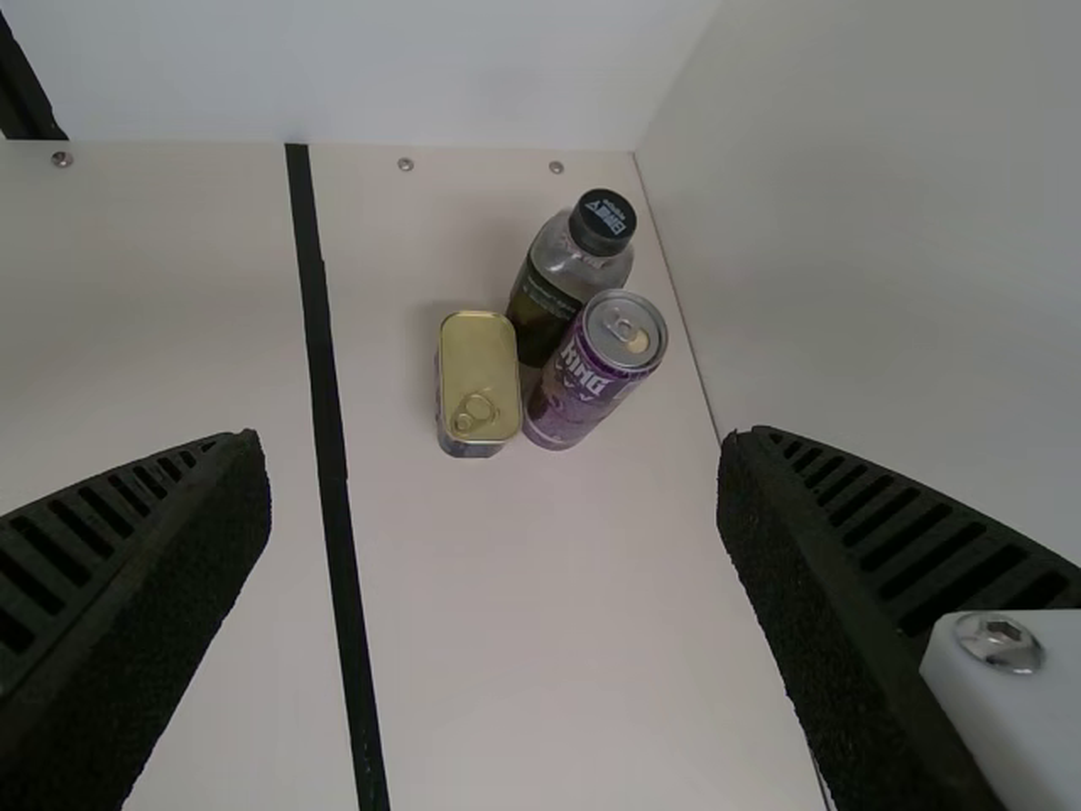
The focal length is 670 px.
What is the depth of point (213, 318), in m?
0.481
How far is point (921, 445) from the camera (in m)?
0.382
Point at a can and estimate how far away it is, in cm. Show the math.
Position in the image: (613, 347)
Endpoints: (559, 347), (624, 398)
Apparent size = sqrt((624 - 559)**2 + (398 - 347)**2) = 83 px
Real size ~ 5.1 cm
Depth = focal length * real size / apparent size = 670 * 5.1 / 83 = 41.2 cm
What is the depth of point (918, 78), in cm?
36.0
